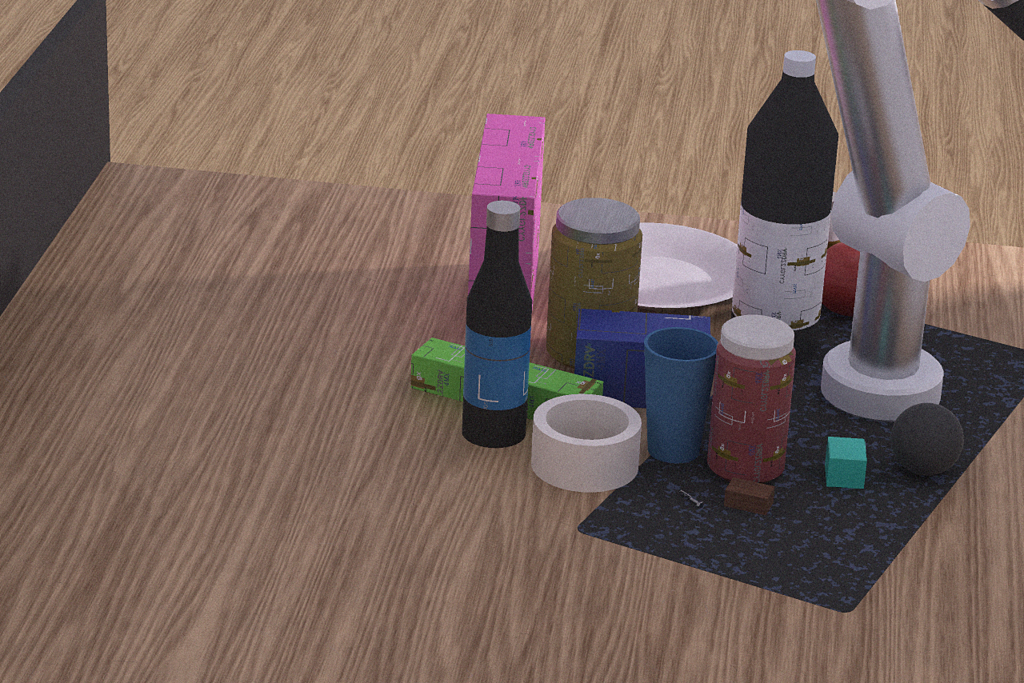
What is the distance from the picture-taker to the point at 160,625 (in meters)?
2.251

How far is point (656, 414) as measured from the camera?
250.8cm

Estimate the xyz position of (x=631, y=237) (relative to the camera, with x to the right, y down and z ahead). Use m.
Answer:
(0.115, -0.100, 2.636)

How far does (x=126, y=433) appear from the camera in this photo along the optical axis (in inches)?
99.87

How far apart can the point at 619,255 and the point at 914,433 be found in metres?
0.340

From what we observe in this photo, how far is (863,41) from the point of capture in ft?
7.908

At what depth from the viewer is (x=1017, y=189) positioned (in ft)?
17.310

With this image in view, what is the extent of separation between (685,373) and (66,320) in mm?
658

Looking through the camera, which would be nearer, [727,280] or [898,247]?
[898,247]

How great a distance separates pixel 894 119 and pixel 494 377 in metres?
0.430

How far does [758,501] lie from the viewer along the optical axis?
2.447 metres

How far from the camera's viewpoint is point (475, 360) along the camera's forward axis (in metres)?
2.507

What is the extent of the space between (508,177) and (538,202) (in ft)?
0.301

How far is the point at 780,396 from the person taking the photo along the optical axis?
8.062 ft

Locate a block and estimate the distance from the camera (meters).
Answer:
(749, 496), 2.447 meters

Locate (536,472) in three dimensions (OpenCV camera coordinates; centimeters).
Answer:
(2.2, 11.9, 249.6)

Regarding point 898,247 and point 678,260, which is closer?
point 898,247

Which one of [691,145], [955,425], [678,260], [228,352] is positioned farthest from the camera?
[691,145]

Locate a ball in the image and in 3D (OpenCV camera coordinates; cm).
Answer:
(926, 439), at (37.6, 8.9, 248.6)
